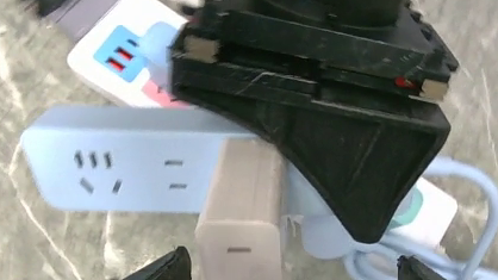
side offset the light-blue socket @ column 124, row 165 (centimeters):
left by 8
